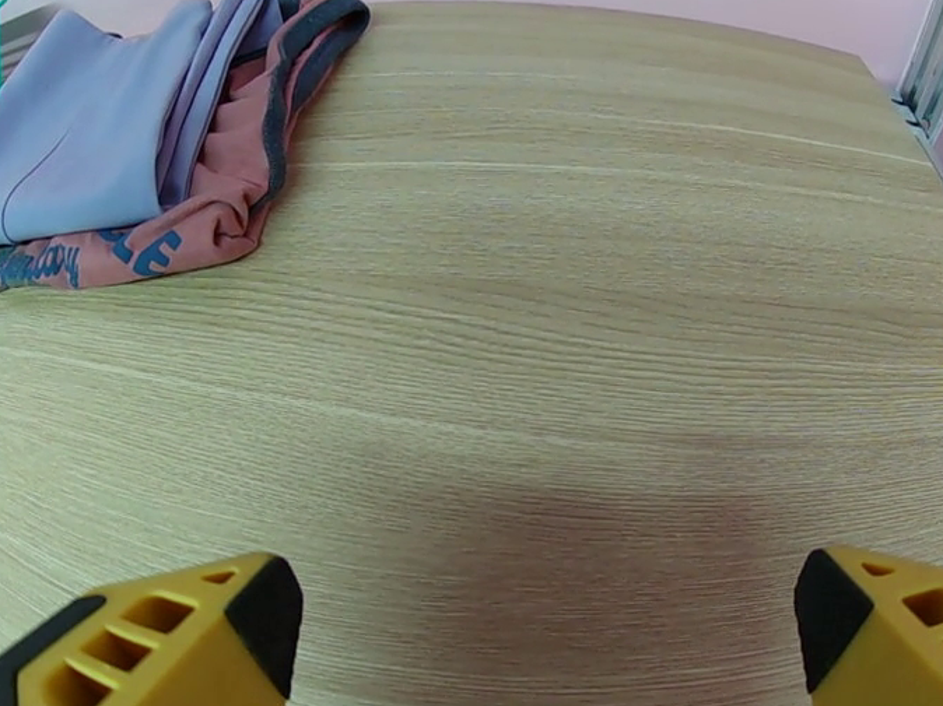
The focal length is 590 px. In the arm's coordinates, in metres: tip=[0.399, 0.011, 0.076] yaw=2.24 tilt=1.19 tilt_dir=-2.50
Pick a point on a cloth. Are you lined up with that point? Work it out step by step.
Cloth: pixel (216, 225)
Where the gripper would land, going straight down: (532, 645)
Error right in the picture: about -0.126 m
Error up in the picture: about 0.135 m
Picture right, in the arm's axes = (cos(yaw), sin(yaw)) = (cos(2.24), sin(2.24)) = (-0.620, 0.784)
Picture up, in the arm's axes = (-sin(yaw), cos(yaw)) = (-0.784, -0.620)
Move = error right * picture right + error up * picture up = -0.126 * (-0.620, 0.784) + 0.135 * (-0.784, -0.620) = (-0.028, -0.182) m
Target = tip + move = (0.399, 0.011) + (-0.028, -0.182) = (0.371, -0.171) m
Length of the move = sqrt((-0.028)^2 + (-0.182)^2) = 0.184 m
Lined up (within 0.02 m)? 0.184 >= 0.02, so no
